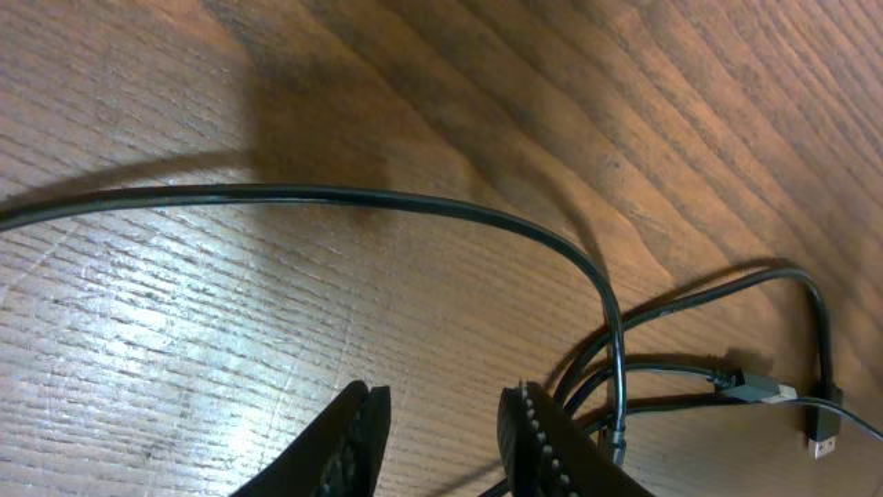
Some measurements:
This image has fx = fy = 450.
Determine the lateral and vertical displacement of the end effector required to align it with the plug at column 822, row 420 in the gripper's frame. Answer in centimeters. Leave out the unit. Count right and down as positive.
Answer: (19.1, 10.4)
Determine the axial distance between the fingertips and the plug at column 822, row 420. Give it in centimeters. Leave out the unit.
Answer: 9.3
